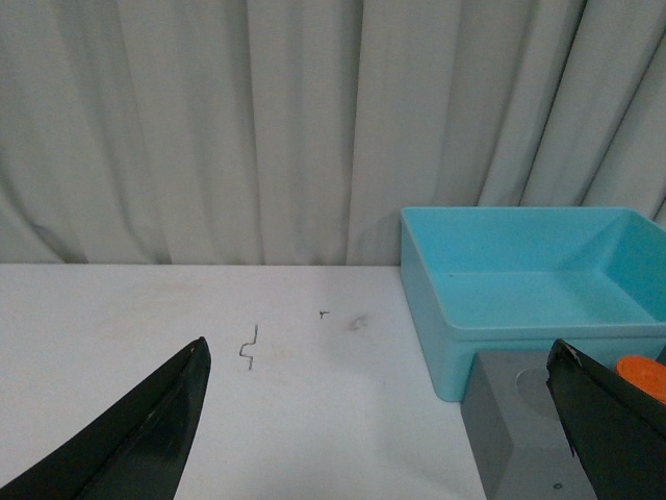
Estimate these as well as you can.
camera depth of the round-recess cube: 28.1 cm
